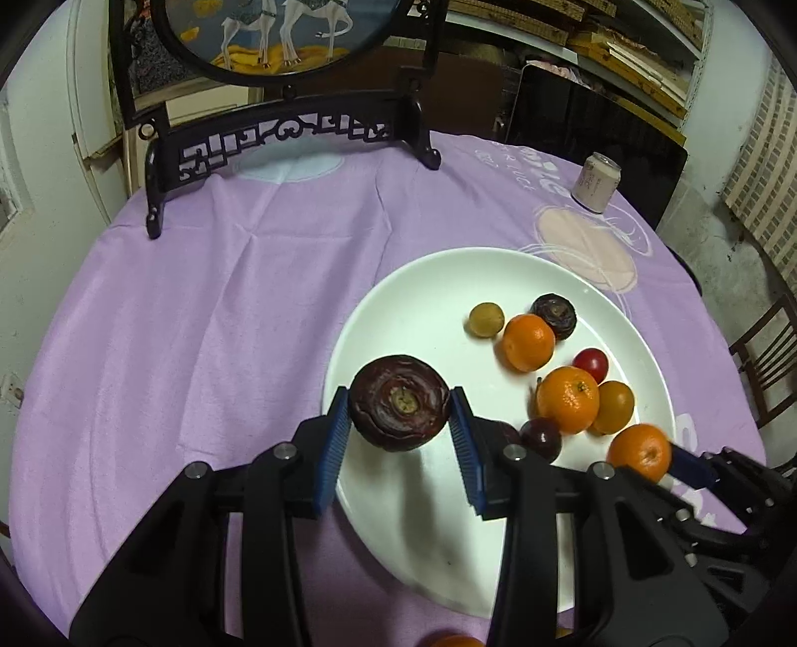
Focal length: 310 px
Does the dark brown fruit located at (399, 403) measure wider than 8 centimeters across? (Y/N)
N
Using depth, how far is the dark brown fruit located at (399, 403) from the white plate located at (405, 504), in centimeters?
7.1 centimeters
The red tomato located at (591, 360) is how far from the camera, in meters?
0.182 meters
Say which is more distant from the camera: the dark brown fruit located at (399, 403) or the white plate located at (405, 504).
the white plate
